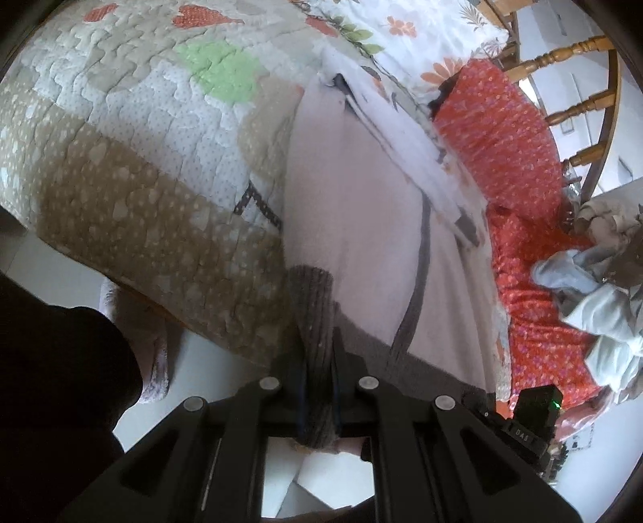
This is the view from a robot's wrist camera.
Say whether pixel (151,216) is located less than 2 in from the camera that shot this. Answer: no
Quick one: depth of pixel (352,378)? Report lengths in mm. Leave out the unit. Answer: 82
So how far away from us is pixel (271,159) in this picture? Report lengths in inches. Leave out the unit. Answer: 6.6
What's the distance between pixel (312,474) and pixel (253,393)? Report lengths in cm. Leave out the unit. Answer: 56.1
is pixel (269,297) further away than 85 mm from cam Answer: yes
